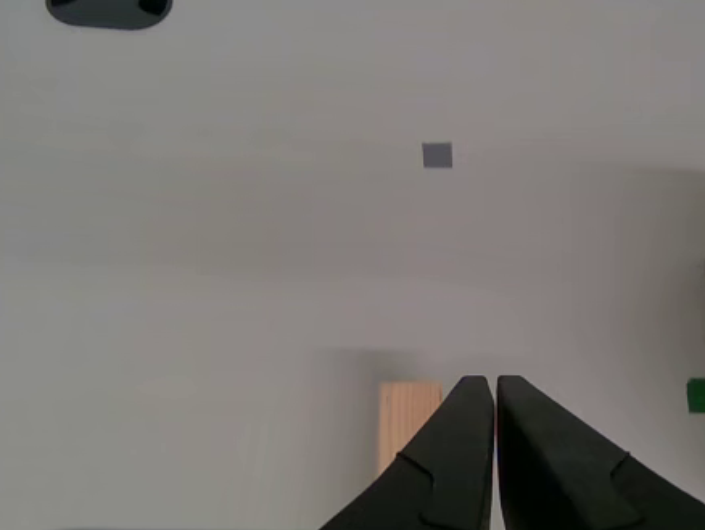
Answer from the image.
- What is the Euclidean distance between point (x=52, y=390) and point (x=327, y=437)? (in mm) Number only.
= 180
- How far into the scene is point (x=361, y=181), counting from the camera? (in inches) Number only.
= 19.1
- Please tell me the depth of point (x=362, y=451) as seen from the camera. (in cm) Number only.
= 40.4
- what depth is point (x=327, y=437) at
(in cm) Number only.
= 40.9
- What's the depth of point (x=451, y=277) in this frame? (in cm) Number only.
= 45.2
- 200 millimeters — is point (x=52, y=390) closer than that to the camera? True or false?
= false
